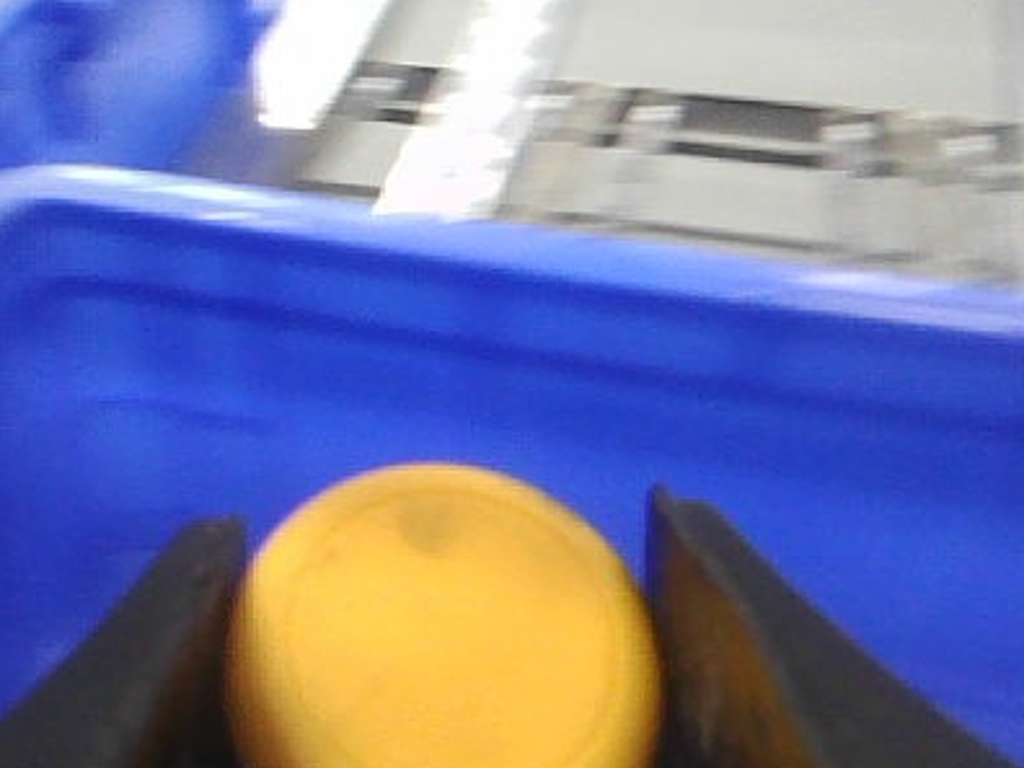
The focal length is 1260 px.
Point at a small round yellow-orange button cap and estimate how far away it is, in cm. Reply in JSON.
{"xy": [443, 663], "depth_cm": 9.9}
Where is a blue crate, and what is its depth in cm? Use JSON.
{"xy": [104, 358], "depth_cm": 37.5}
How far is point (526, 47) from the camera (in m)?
0.690
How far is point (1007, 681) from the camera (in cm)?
36.6
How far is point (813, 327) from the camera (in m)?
0.299
